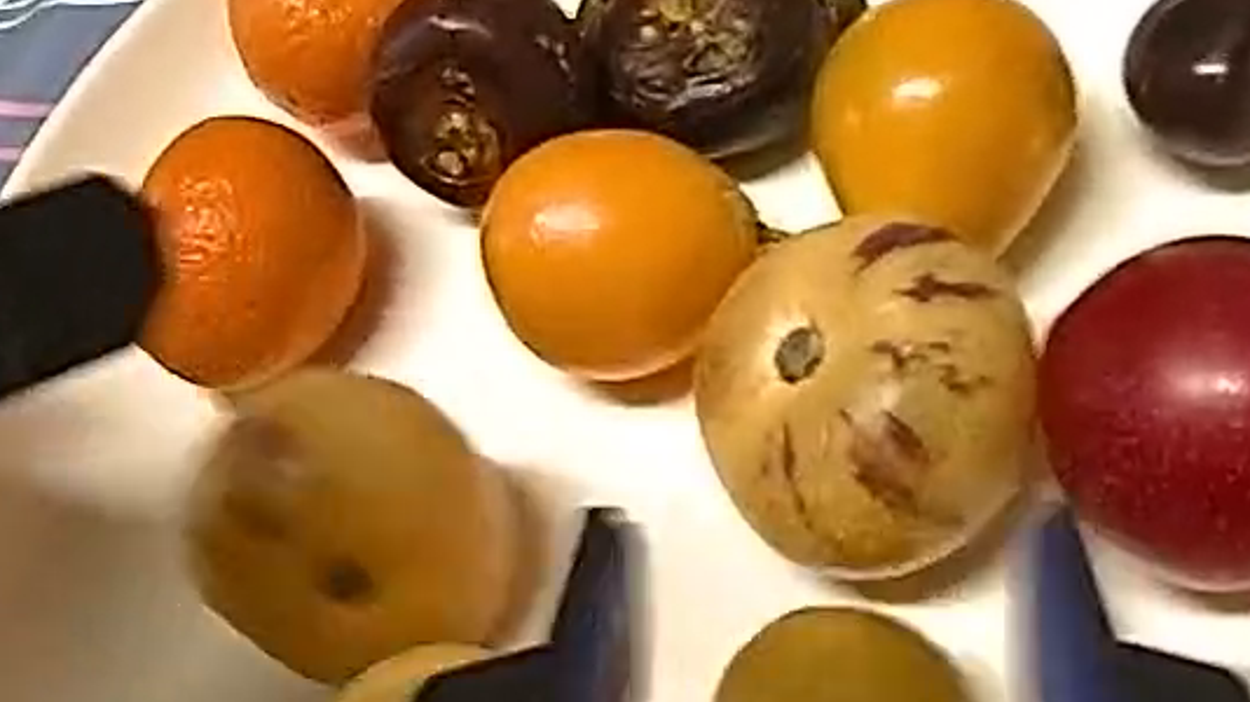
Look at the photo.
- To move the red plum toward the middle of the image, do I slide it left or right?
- Left
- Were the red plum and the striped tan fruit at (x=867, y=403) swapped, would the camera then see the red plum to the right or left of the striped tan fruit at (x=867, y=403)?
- Left
